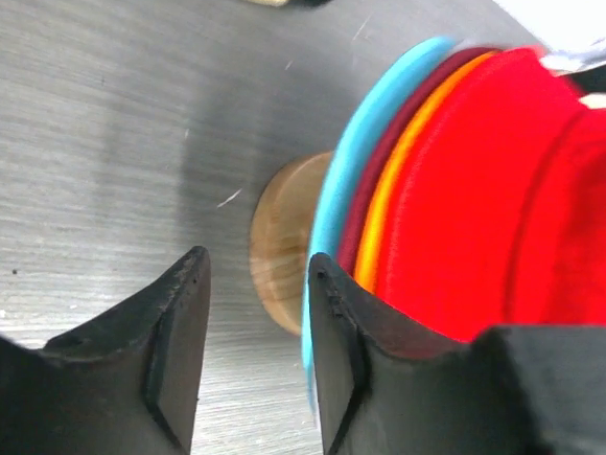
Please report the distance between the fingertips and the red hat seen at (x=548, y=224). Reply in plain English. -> Approximately 12.0 centimetres.
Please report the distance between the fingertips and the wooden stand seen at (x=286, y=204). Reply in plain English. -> Approximately 18.8 centimetres.
